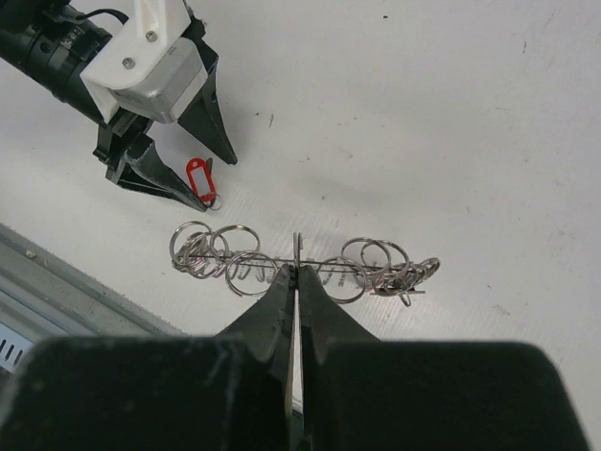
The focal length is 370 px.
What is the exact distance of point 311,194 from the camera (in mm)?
375

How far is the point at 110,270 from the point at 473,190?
14.82 inches

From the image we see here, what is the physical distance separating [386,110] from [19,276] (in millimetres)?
428

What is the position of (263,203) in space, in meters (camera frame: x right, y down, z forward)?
(-0.038, -0.022, 0.379)

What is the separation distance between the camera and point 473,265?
0.35 m

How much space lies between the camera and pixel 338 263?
0.36m

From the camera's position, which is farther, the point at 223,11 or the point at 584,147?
the point at 223,11

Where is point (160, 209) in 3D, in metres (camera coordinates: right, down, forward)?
(-0.146, -0.016, 0.389)

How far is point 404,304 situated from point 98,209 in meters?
0.33

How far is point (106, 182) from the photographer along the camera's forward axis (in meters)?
0.40

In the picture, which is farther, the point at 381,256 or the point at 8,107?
the point at 8,107

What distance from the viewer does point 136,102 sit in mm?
197

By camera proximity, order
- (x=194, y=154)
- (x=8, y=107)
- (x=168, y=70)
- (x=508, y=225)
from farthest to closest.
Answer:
(x=8, y=107)
(x=194, y=154)
(x=508, y=225)
(x=168, y=70)

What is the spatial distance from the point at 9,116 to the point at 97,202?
0.15 m

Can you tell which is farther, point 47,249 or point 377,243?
point 47,249

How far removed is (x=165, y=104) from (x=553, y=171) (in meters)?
0.35

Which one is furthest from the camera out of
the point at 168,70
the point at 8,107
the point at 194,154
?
the point at 8,107

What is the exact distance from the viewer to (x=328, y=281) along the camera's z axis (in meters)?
0.36

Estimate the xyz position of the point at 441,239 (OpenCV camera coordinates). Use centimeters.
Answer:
(13.6, 1.3, 35.8)

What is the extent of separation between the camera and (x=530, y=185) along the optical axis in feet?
1.17

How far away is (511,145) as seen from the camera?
1.186 feet

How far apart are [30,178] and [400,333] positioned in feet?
1.39

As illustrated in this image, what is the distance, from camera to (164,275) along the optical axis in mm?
381
